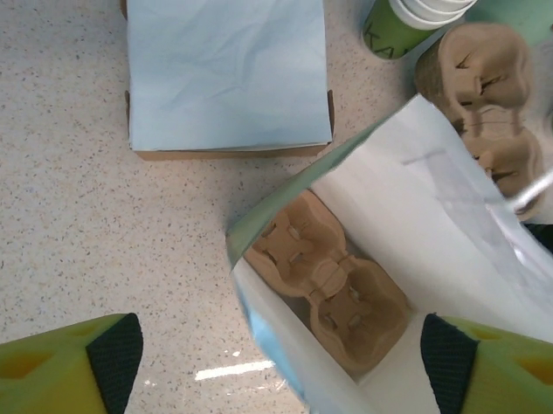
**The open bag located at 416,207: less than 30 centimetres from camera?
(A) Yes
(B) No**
A

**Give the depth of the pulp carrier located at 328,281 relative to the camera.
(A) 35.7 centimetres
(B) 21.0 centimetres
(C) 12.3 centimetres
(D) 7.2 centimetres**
A

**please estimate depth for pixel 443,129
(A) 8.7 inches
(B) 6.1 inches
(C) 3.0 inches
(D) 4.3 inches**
B

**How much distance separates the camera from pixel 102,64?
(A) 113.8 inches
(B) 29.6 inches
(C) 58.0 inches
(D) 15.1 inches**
D

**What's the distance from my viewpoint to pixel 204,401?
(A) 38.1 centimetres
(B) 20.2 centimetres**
A

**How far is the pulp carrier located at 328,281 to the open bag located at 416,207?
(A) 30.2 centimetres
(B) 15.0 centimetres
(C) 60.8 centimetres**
B

